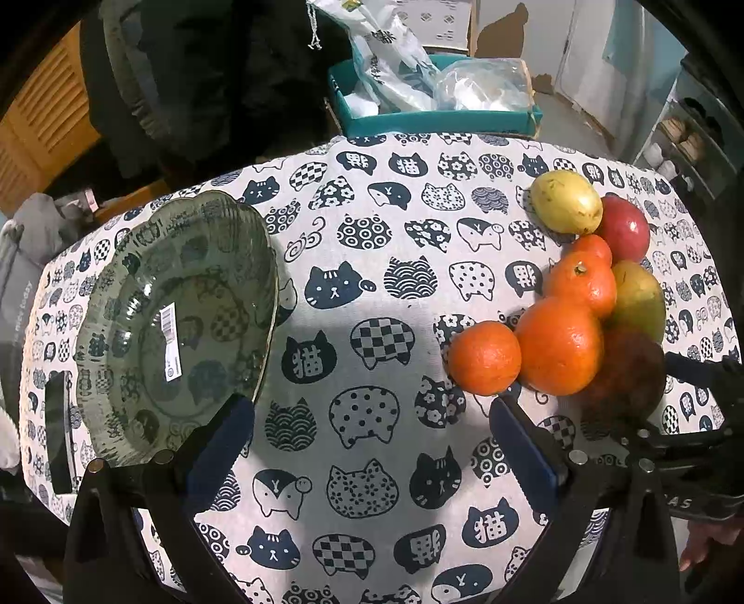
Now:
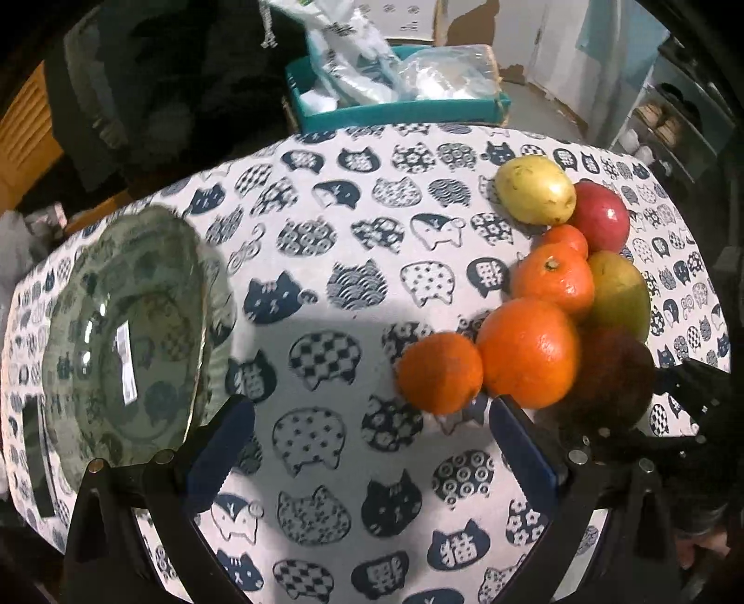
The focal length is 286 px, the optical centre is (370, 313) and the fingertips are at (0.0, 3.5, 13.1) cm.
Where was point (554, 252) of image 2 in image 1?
[582, 258]
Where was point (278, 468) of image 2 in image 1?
[333, 441]
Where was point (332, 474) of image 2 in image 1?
[385, 448]
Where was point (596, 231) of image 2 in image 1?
[619, 243]
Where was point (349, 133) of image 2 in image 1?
[398, 138]
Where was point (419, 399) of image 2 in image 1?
[463, 382]
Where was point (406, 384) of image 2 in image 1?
[453, 368]
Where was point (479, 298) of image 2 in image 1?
[515, 296]
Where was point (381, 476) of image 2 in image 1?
[429, 450]
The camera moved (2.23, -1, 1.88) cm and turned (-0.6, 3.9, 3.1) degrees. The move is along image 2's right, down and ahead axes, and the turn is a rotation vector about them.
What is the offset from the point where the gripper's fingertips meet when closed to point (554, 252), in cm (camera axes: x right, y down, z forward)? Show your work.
In image 1: (582, 258)
Lens distortion: too large to triangulate
Estimated depth ≈ 16.0 cm
Right of the camera ≈ 12.4 cm
Down from the camera ≈ -4.1 cm
Offset = (right, down, depth) - fingertips = (12.4, -4.1, 16.0) - (0.0, 3.5, 13.1) = (12.4, -7.6, 2.9) cm
Is that point where the fingertips would close? no
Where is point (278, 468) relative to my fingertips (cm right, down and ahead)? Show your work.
In image 1: (333, 441)
Lens distortion: too large to triangulate
Estimated depth ≈ 13.9 cm
Right of the camera ≈ -5.2 cm
Down from the camera ≈ 8.8 cm
Offset = (right, down, depth) - fingertips = (-5.2, 8.8, 13.9) - (0.0, 3.5, 13.1) = (-5.2, 5.3, 0.8) cm
Is that point where the fingertips would close? no
